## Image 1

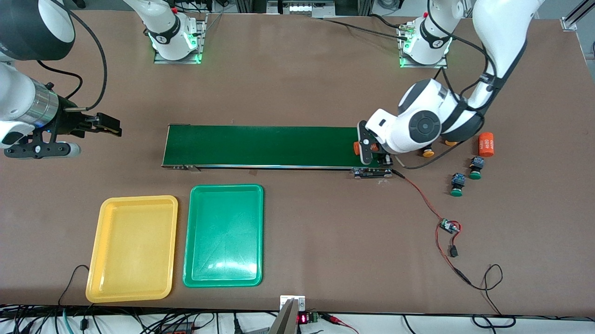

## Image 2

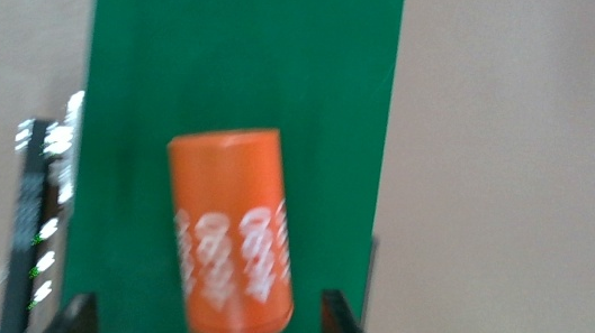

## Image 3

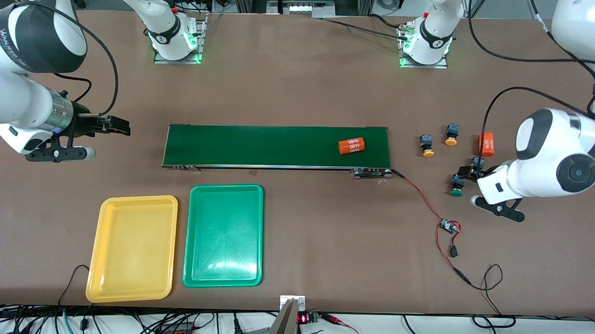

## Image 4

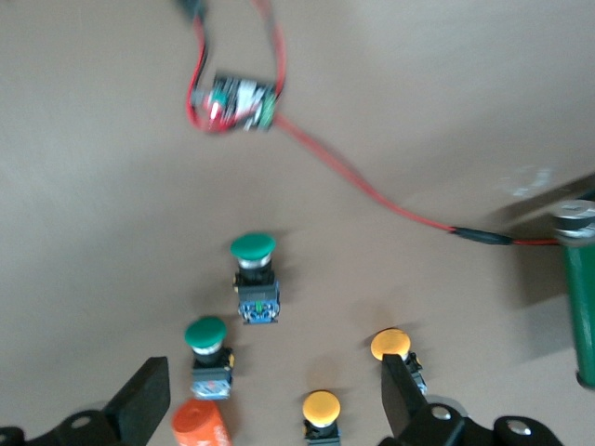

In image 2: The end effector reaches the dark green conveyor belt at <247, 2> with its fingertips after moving 1.4 cm right, 12.3 cm up and 4.8 cm forward.
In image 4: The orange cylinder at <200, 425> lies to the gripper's left.
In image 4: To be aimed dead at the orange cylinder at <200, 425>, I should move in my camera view down.
